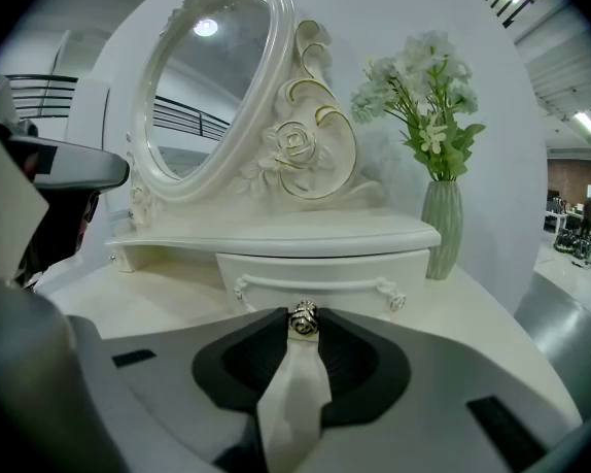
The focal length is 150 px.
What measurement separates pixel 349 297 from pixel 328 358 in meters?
0.044

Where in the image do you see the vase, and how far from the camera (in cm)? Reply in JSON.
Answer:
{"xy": [443, 227], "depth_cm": 13.1}

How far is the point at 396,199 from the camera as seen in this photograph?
9.00 inches

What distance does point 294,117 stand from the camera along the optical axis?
7.55 inches

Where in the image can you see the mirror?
[212,78]

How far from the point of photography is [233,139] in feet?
0.693

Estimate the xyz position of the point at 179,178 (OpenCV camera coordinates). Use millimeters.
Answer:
(-258, -125, 288)

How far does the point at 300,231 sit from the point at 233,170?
0.197 metres

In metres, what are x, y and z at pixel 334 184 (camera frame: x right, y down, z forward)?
(0.052, -0.070, 0.200)

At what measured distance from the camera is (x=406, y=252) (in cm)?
9.2

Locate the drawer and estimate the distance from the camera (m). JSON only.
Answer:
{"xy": [320, 274], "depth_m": 0.106}

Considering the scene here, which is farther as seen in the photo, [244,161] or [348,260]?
[244,161]

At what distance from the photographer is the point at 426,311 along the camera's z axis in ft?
0.390

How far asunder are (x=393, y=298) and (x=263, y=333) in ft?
0.319

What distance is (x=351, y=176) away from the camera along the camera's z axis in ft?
0.616

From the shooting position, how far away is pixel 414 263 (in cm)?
9.8

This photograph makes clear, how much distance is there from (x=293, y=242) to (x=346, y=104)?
0.749 ft

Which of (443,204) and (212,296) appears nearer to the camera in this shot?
(443,204)

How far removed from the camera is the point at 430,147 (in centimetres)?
8.3

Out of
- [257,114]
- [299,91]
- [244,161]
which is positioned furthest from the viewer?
[244,161]
